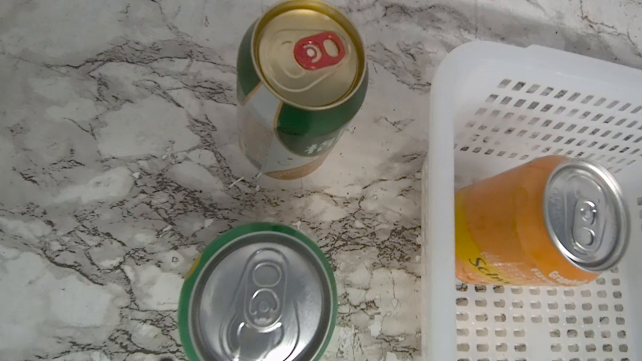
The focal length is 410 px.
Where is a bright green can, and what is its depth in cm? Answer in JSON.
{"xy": [302, 55], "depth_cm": 19.1}
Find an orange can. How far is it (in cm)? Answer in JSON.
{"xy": [544, 216], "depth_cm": 19.6}
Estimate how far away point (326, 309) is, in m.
0.167
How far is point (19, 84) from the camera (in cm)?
25.4
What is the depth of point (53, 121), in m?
0.254
